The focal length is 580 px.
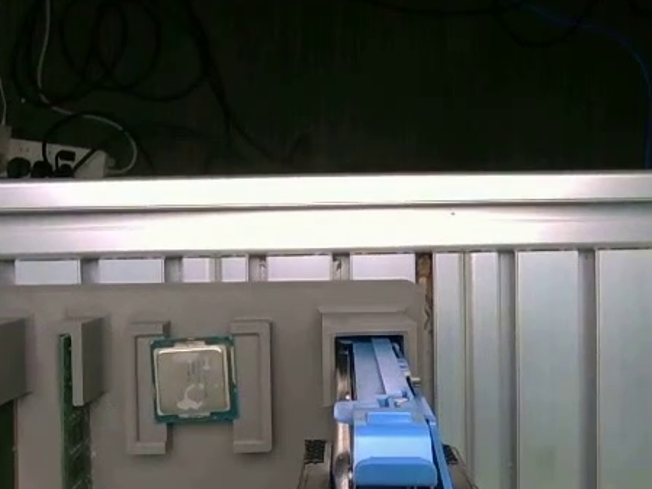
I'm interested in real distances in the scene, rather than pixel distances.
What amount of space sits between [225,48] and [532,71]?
59.6 centimetres

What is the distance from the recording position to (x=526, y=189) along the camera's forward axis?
274 mm

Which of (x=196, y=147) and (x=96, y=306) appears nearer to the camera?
(x=96, y=306)

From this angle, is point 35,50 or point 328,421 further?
point 35,50

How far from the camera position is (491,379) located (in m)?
0.276

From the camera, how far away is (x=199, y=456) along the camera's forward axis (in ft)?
0.882

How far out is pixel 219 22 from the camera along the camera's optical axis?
1.105 m

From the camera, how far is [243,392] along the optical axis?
0.852 feet

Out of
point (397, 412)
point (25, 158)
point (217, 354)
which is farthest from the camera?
point (25, 158)

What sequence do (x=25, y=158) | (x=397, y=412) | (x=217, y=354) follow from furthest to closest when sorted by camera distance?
1. (x=25, y=158)
2. (x=217, y=354)
3. (x=397, y=412)

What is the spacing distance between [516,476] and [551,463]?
0.73 inches

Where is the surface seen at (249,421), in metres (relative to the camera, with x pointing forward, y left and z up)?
(0.260, 0.035, -0.080)

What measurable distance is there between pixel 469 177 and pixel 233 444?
0.166 m

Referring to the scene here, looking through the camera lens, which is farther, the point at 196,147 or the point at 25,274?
the point at 196,147

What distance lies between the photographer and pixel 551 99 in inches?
43.51

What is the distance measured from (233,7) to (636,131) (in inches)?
32.54

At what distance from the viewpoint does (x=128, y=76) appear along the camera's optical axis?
1.112m

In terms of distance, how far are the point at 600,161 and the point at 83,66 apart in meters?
1.023

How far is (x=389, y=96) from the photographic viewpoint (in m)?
1.104

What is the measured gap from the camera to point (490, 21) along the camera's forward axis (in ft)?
3.612

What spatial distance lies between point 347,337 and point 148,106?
0.987 m

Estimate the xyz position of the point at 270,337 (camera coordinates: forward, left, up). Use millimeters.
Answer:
(262, 25, -42)

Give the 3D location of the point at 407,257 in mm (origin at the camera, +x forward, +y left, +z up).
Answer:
(276, -39, -6)
